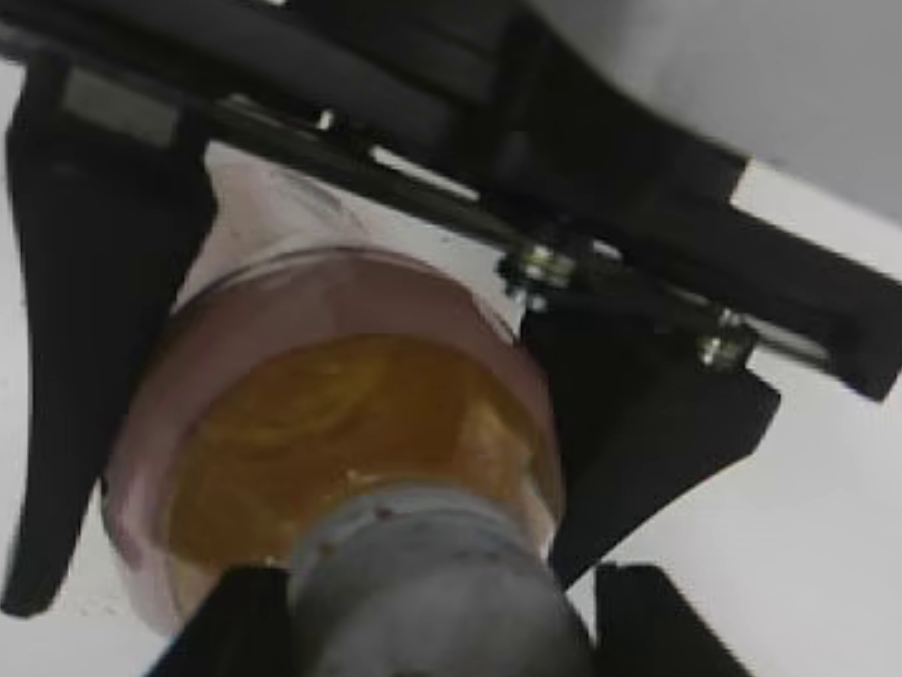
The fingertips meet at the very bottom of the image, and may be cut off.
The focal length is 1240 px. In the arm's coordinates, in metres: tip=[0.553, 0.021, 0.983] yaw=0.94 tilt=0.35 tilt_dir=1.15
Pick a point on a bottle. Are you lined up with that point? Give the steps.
Bottle: at (342, 423)
Where the gripper would land: (446, 667)
Error right in the image: about -0.002 m
Error up in the image: about 0.017 m
Image right, in the arm's axes = (cos(yaw), sin(yaw)) = (cos(0.94), sin(0.94)) = (0.590, 0.808)
Image up, in the arm's axes = (-sin(yaw), cos(yaw)) = (-0.808, 0.590)
Move = error right * image right + error up * image up = -0.002 * (0.590, 0.808) + 0.017 * (-0.808, 0.590) = (-0.015, 0.008) m
New position = tip + move = (0.553, 0.021) + (-0.015, 0.008) = (0.538, 0.029) m
Distance to move = sqrt((-0.015)^2 + 0.008^2) = 0.017 m
Lined up (within 0.02 m)? 0.017 < 0.02, so yes
